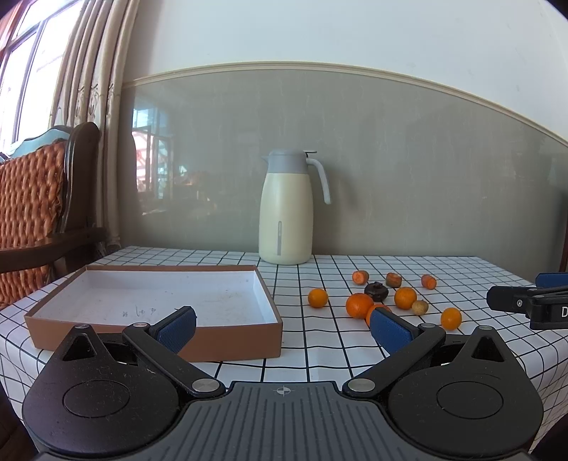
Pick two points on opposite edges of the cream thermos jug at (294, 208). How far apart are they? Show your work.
Physical span: about 27.3 cm
Edge pixels: (290, 265), (300, 149)
Span in the image = sqrt((300 - 290)^2 + (265 - 149)^2) = 116 px
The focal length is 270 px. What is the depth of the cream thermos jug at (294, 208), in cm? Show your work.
Distance from the camera = focal length * physical span / span in the image = 270 * 27.3 / 116 = 63.5 cm
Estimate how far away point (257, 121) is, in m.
0.701
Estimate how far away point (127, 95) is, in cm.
67.9
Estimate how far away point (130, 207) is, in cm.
75.9
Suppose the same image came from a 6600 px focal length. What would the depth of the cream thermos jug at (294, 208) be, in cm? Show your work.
Distance from the camera = focal length * physical span / span in the image = 6600 * 27.3 / 116 = 1553.3 cm
